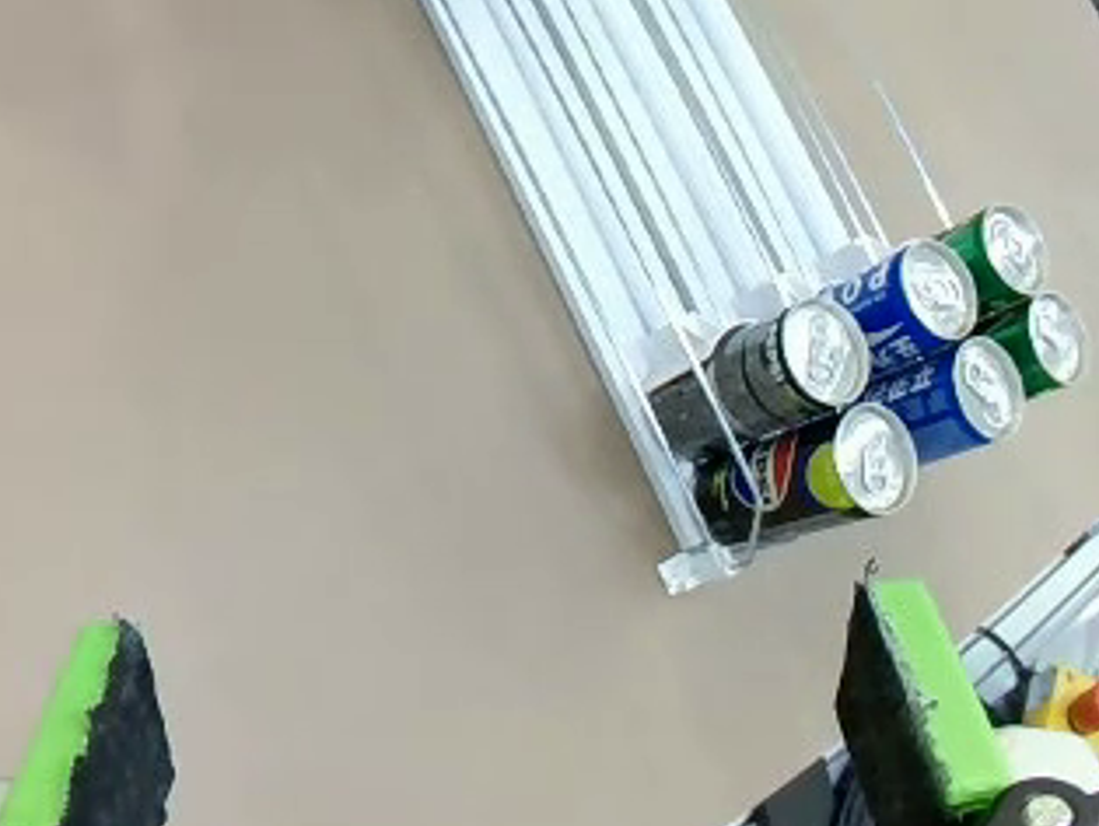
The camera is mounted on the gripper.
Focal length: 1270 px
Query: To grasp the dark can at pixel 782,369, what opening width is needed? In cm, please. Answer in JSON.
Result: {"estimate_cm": 5.3}
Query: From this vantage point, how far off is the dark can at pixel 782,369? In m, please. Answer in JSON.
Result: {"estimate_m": 0.548}
